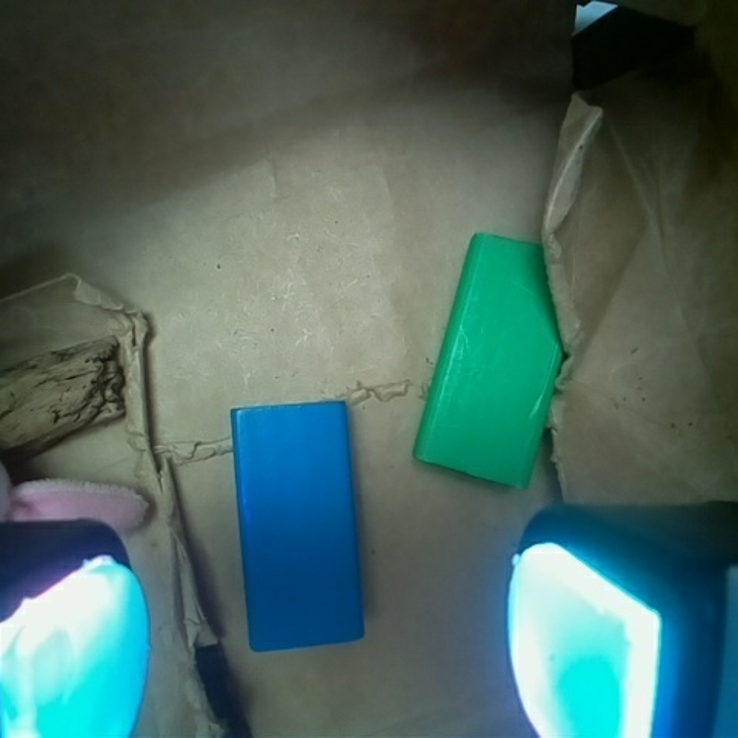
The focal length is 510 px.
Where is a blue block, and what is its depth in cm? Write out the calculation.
Location: (294, 523)
Edge pixels: (289, 405), (309, 645)
Span in the image = sqrt((309 - 289)**2 + (645 - 405)**2) = 241 px
True span ~ 6.0 cm
Distance from the camera = focal length * true span / span in the image = 510 * 6.0 / 241 = 12.7 cm
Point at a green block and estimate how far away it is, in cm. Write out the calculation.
Location: (491, 362)
Edge pixels: (470, 474), (531, 243)
Span in the image = sqrt((531 - 470)**2 + (474 - 243)**2) = 239 px
True span ~ 6.0 cm
Distance from the camera = focal length * true span / span in the image = 510 * 6.0 / 239 = 12.8 cm
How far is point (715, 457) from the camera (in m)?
0.137
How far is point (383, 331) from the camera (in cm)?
14.3
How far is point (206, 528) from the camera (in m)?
0.141
